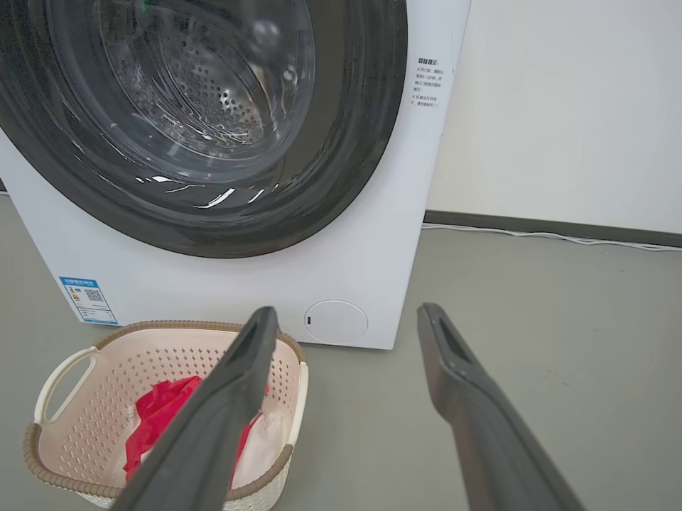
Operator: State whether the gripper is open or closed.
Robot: The gripper is open.
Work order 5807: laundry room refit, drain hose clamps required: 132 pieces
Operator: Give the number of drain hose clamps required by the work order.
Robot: The work order requires 132 pieces.
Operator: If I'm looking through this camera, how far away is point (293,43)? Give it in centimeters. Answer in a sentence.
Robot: The distance between the lens and point (293,43) is 37.1 centimeters.
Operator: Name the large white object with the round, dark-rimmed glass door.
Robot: A front-loading washing machine
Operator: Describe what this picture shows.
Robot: A dark two-fingered gripper reaches toward a floor where a pale basket holding red and white cloth sits in front of a white front-loading washing machine.
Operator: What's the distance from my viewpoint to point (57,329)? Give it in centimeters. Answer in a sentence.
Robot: From where the picture was taken, point (57,329) is about 66.8 centimeters away.
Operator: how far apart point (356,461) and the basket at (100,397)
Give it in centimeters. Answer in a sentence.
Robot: Going straight from point (356,461) to the basket at (100,397) covers 36.5 centimeters.
